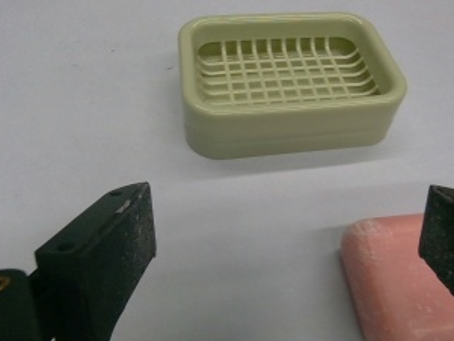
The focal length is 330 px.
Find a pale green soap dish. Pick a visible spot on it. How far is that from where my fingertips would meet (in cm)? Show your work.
Where the fingertips would meet: at (284, 200), depth ≈ 11.2 cm
Pale green soap dish: at (293, 82), depth ≈ 19.4 cm
Ahead = object depth - fingertip depth = 19.4 - 11.2 = 8.2 cm
Right of the fingertips ≈ 1.3 cm
Down from the fingertips ≈ -6.5 cm
Total distance = √(ahead² + right² + down²) = √(8.2² + 1.3² + (-6.5)²) = 10.5 cm
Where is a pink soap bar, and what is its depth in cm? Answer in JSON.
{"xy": [415, 322], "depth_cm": 11.7}
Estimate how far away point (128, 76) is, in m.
0.211
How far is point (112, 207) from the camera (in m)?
0.076
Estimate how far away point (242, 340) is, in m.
0.133
